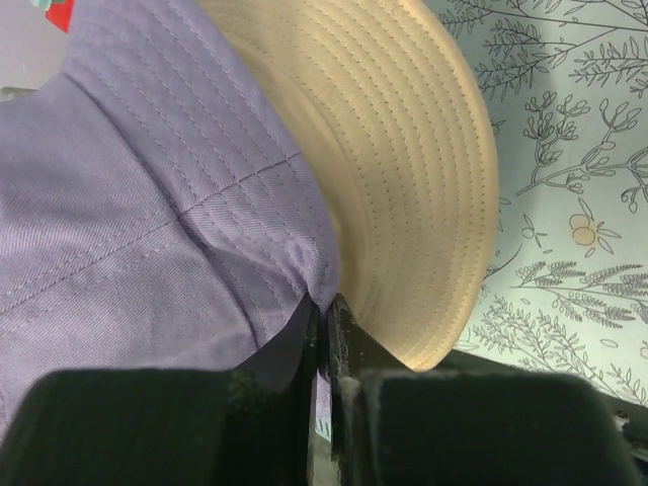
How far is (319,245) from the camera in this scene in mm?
136

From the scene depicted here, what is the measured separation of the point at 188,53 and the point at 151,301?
0.287ft

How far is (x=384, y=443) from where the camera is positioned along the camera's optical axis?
0.101 ft

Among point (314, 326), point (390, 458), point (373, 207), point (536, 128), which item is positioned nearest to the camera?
point (390, 458)

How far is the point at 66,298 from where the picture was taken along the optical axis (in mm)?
129

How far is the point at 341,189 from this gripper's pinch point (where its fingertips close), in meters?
0.042

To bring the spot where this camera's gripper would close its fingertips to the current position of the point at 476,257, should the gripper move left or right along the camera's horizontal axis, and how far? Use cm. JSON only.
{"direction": "right", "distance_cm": 6.3}

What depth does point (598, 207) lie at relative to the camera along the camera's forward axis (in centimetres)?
20.3

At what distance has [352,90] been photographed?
5.89 inches

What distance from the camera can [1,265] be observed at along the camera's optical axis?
12.4cm

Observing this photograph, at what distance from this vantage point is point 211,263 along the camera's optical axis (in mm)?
140

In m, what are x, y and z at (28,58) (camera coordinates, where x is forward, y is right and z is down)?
(0.677, -0.516, -0.327)

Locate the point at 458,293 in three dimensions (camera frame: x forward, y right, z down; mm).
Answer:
(168, 56, 19)

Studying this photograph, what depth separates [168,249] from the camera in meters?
0.135

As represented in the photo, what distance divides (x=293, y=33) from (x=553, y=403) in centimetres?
15.2

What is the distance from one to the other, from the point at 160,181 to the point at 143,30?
2.13 inches

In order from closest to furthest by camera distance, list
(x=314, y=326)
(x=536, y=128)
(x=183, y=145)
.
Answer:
1. (x=314, y=326)
2. (x=183, y=145)
3. (x=536, y=128)

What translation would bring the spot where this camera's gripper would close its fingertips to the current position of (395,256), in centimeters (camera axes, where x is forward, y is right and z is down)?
(1.4, 2.9, -1.5)

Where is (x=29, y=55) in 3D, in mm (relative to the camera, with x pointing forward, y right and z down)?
(678, -515, -333)

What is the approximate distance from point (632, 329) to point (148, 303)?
235mm

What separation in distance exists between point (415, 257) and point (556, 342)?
0.137 metres

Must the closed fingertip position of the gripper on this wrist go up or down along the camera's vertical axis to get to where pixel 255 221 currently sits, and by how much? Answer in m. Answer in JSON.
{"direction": "up", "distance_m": 0.028}

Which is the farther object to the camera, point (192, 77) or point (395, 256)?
point (395, 256)

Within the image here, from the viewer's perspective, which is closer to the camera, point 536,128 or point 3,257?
point 3,257

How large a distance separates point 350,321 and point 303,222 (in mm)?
42

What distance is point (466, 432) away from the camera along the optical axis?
3.1 centimetres

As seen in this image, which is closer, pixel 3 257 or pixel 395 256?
pixel 3 257
